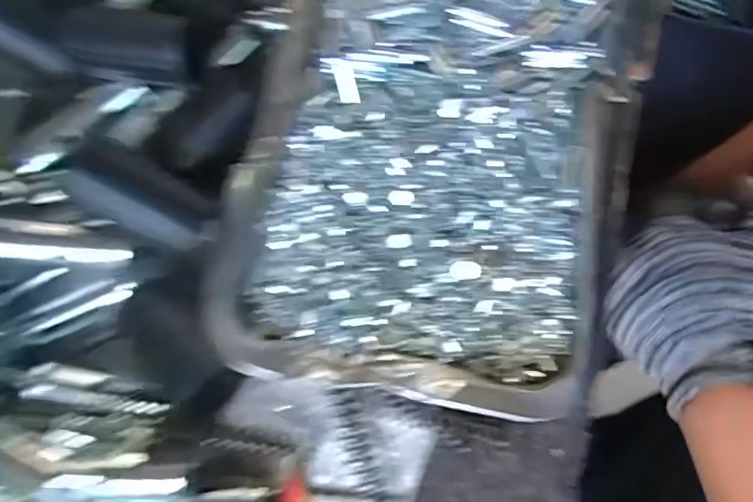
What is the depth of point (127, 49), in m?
0.280
